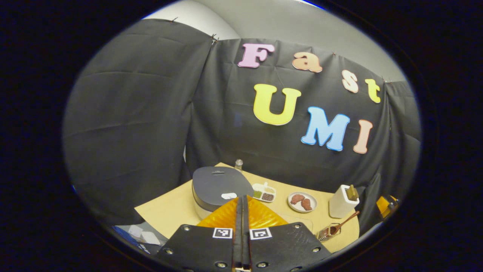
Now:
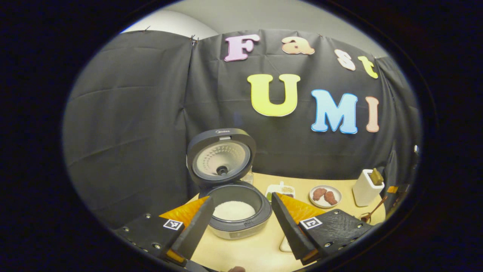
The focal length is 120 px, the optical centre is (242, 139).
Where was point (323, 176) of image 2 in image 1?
[304, 185]
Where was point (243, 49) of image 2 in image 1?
[256, 57]
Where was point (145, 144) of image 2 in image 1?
[151, 128]
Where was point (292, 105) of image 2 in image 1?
[288, 117]
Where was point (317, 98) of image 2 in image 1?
[312, 114]
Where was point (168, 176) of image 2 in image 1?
[164, 162]
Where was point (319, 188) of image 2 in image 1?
[298, 194]
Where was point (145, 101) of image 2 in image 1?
[158, 90]
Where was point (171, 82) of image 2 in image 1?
[186, 77]
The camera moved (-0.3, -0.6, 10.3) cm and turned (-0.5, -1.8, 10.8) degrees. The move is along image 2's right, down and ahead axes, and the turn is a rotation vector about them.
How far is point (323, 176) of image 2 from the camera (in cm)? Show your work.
Match in image 1: (304, 185)
Lens distortion: too large to triangulate
Depth by eye ≈ 74.1 cm
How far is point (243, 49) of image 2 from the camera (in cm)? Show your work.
Match in image 1: (256, 57)
Lens distortion: too large to triangulate
Depth by eye ≈ 69.3 cm
